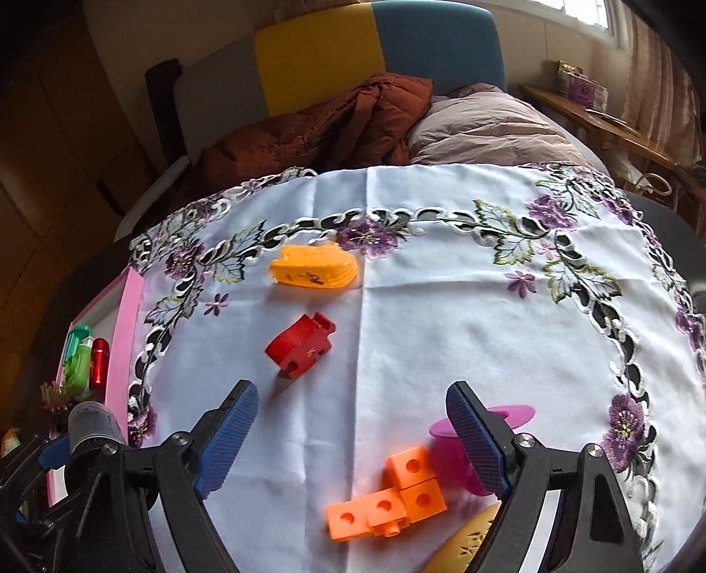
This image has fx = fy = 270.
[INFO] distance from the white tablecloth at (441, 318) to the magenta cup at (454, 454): 3.8 in.
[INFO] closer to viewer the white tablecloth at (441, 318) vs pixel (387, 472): Pixel (387, 472).
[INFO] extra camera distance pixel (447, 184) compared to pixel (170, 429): 4.5 in.
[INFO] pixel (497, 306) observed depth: 7.2 in.
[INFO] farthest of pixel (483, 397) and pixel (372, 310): Pixel (372, 310).
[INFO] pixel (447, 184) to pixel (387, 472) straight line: 11.6 in.
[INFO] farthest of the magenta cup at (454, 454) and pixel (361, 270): Pixel (361, 270).
